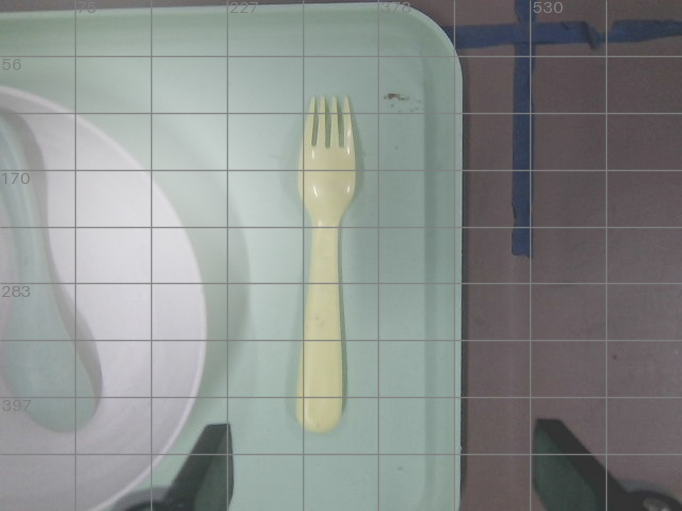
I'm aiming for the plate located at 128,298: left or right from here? left
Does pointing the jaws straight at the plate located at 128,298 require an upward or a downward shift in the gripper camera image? up
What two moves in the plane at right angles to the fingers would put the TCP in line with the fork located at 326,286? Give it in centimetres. left by 2.1 centimeters, up by 3.6 centimeters
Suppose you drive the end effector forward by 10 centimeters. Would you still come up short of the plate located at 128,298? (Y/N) N
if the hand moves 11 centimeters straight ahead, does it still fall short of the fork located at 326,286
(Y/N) N
